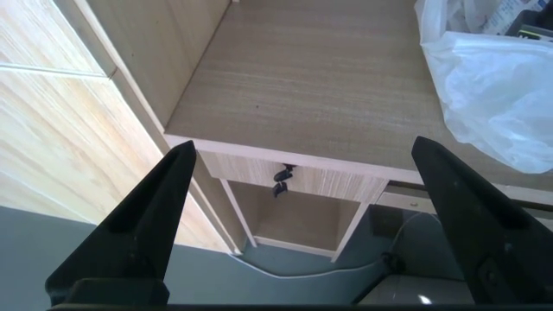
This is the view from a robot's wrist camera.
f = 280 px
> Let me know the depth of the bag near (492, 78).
approx. 11.4 inches
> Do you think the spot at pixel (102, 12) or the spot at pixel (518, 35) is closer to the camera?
the spot at pixel (102, 12)
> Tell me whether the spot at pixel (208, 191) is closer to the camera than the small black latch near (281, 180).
no
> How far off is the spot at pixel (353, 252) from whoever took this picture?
approx. 36.1 inches
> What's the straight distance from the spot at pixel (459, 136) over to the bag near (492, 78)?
approx. 2.9 inches
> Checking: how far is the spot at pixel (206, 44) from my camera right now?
approx. 17.9 inches
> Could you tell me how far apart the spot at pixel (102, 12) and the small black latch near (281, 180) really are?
approx. 10.5 inches
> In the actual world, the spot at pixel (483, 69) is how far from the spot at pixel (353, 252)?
approx. 29.3 inches
